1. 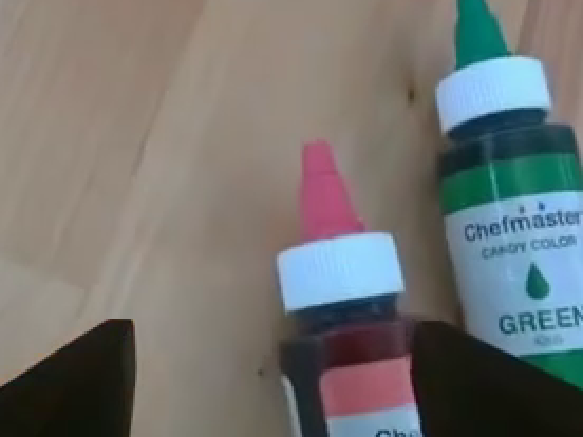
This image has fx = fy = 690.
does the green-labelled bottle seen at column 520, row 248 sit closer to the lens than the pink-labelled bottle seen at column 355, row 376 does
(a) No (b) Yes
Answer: (a) No
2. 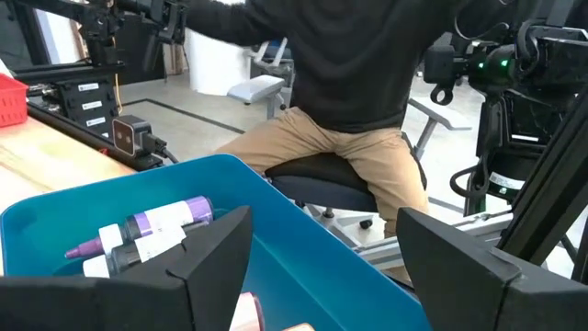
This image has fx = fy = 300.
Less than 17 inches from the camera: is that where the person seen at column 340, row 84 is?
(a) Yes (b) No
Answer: (b) No
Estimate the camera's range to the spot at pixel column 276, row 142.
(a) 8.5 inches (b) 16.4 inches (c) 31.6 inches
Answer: (c) 31.6 inches
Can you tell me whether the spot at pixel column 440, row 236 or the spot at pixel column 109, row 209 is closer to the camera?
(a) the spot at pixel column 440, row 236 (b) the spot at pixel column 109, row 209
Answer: (a) the spot at pixel column 440, row 236
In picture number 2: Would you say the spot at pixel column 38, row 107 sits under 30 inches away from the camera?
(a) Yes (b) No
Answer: (a) Yes
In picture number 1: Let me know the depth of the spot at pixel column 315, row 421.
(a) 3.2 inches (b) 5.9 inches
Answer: (b) 5.9 inches
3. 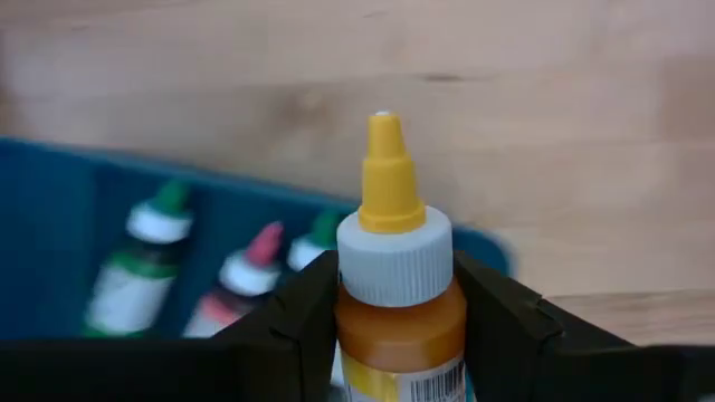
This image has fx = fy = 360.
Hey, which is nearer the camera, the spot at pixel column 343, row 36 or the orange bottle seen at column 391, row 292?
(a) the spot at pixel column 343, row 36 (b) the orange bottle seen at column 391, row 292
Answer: (b) the orange bottle seen at column 391, row 292
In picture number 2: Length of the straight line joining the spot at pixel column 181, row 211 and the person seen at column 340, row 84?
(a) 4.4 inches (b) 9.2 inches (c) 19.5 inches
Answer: (c) 19.5 inches
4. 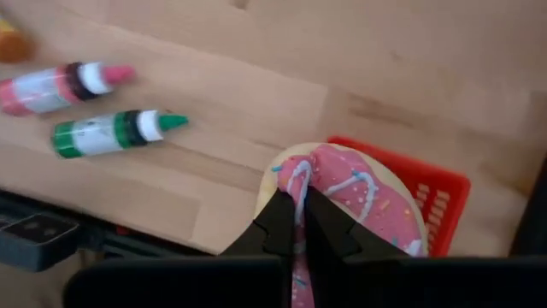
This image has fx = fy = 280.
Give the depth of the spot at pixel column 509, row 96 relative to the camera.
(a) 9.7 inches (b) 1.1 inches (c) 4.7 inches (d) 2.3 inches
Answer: (a) 9.7 inches
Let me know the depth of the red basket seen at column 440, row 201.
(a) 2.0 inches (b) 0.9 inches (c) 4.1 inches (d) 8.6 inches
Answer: (d) 8.6 inches
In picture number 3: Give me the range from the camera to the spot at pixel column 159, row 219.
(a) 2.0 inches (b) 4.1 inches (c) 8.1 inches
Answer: (c) 8.1 inches
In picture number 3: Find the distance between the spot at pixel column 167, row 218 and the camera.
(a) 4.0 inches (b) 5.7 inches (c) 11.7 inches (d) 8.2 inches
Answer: (d) 8.2 inches
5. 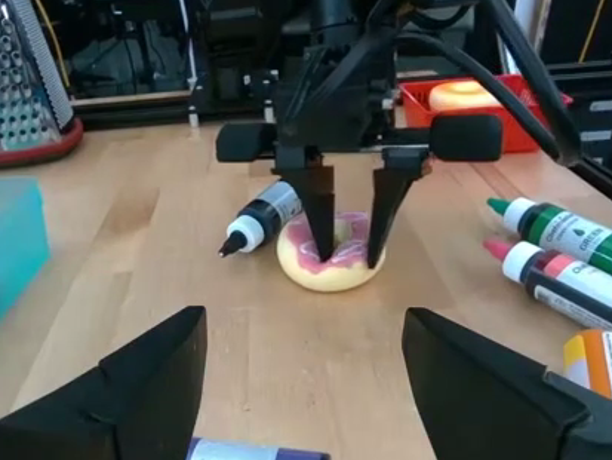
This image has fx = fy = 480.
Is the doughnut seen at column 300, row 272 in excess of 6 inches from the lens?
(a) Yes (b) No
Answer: (a) Yes
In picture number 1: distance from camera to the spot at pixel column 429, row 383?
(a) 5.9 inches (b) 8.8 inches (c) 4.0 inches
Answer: (c) 4.0 inches
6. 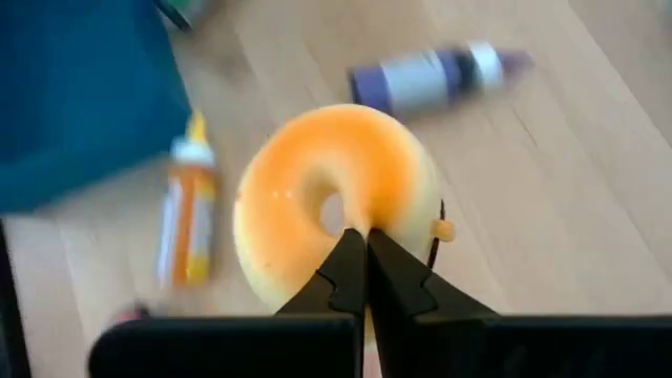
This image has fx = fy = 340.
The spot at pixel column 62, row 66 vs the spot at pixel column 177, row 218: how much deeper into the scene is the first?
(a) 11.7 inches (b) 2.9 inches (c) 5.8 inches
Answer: (b) 2.9 inches
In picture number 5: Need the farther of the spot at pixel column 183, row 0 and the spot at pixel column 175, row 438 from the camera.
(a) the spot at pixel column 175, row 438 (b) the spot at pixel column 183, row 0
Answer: (b) the spot at pixel column 183, row 0
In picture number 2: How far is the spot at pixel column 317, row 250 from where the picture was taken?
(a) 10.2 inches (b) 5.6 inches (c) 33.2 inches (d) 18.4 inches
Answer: (a) 10.2 inches
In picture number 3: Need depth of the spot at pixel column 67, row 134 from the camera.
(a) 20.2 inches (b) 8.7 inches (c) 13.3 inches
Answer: (b) 8.7 inches
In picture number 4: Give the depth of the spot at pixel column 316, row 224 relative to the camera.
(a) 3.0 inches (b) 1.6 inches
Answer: (a) 3.0 inches
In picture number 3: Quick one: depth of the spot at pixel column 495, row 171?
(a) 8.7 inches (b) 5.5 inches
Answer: (a) 8.7 inches
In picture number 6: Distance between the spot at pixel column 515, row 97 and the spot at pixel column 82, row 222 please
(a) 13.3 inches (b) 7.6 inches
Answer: (a) 13.3 inches
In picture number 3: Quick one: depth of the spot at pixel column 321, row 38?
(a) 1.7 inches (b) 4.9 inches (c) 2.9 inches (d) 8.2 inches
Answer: (d) 8.2 inches
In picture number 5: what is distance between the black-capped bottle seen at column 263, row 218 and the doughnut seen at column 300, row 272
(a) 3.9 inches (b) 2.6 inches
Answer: (b) 2.6 inches
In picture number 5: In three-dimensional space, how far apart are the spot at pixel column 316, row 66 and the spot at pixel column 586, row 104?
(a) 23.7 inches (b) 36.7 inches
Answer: (a) 23.7 inches
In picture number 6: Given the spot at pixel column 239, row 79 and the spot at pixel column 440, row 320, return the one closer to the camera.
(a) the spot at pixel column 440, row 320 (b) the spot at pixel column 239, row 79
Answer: (a) the spot at pixel column 440, row 320
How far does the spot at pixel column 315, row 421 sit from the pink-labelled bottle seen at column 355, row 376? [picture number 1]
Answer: 0.5 inches
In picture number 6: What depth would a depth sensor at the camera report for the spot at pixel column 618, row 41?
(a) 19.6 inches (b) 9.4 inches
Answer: (b) 9.4 inches
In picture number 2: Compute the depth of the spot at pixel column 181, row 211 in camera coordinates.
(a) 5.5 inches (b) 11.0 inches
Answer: (b) 11.0 inches
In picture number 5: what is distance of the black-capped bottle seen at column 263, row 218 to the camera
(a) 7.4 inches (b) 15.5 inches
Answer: (b) 15.5 inches
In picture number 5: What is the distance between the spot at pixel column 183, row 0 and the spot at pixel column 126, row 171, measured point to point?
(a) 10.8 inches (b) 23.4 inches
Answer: (b) 23.4 inches
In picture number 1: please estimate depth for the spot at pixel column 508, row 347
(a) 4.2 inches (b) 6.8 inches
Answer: (b) 6.8 inches
